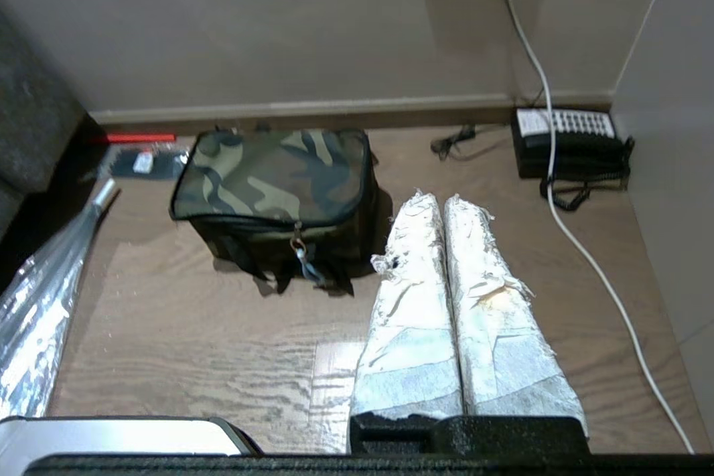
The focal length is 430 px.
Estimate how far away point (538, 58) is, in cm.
83.5
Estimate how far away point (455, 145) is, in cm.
94.0
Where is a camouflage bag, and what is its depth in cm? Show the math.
Location: (273, 177)
Edge pixels: (279, 130), (279, 292)
Apparent size = 292 − 130 = 162 px
Real size ≈ 29.1 cm
Depth = focal length × real size ÷ apparent size = 430 × 29.1 ÷ 162 = 77.2 cm
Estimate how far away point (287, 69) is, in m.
0.858
